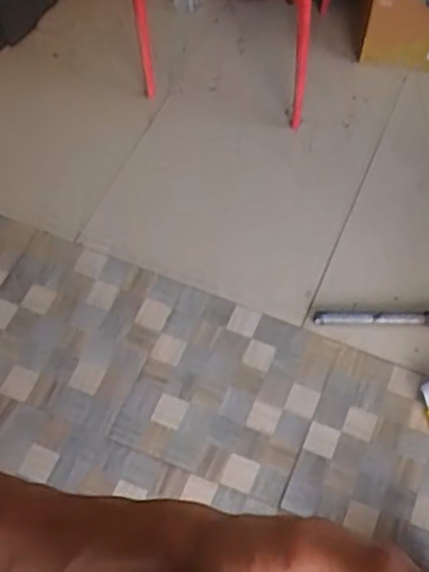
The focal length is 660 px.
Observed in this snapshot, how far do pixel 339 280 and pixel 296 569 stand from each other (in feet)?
4.613

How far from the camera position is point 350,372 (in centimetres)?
149.9

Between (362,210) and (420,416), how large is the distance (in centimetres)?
57.0

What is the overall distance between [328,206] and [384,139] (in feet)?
0.869

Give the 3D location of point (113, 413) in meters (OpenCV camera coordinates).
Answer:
(-0.215, 0.284, 1.495)

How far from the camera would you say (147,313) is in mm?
1580

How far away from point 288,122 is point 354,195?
28.3 cm

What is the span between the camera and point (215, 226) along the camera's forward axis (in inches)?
75.55

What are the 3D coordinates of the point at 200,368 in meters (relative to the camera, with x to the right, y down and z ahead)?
(-0.026, 0.191, 1.522)

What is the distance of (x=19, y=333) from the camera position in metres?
1.587

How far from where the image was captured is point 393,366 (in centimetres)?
149.6

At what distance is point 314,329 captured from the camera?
5.112 feet

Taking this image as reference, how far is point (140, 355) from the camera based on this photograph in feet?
5.047

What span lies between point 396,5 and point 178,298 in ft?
3.162

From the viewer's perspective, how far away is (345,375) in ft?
4.906

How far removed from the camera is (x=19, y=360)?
155.8 centimetres

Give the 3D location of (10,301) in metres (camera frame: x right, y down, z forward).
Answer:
(-0.466, 0.040, 1.613)

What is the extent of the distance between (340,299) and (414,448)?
0.390 metres
